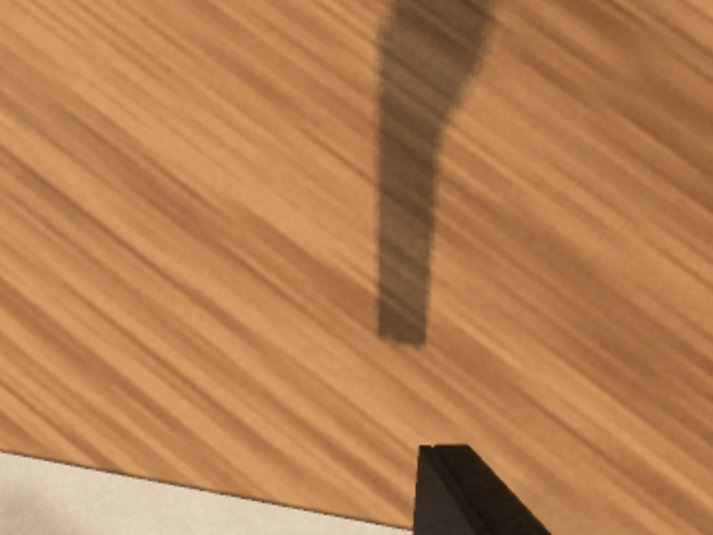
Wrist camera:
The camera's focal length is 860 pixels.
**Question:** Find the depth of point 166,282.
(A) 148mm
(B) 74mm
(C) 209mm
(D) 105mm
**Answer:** (A) 148mm

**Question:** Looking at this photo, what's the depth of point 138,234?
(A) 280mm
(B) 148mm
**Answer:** (B) 148mm

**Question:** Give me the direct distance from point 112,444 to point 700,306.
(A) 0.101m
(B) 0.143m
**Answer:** (A) 0.101m

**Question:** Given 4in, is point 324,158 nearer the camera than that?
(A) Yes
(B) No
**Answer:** (B) No

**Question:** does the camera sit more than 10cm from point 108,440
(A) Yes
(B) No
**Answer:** (A) Yes

